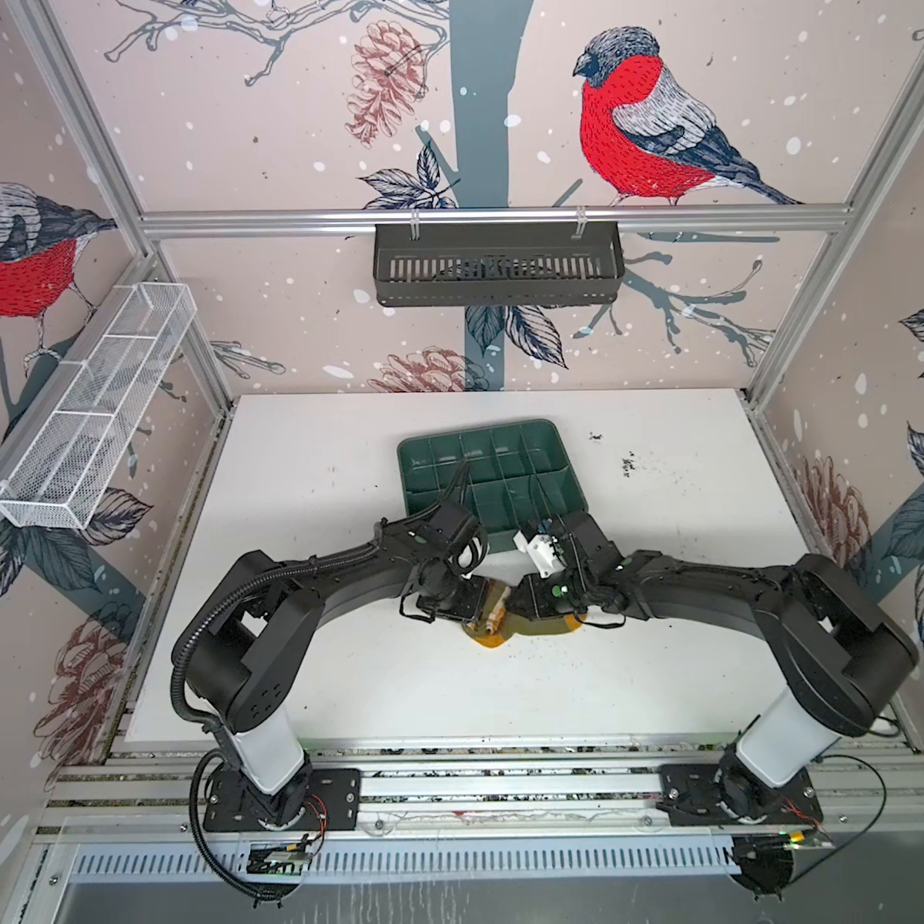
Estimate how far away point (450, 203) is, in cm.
95.3
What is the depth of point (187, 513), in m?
1.103
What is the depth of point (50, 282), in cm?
77.9
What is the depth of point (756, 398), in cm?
125.1
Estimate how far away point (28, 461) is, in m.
0.671
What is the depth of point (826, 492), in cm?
103.8
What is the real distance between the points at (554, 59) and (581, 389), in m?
0.638
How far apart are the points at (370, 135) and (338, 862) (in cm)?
102.3
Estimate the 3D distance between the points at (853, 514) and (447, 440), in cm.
71.9
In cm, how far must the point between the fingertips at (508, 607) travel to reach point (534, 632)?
5.6
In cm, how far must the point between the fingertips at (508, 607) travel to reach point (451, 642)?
10.6
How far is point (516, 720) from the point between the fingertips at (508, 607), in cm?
16.2
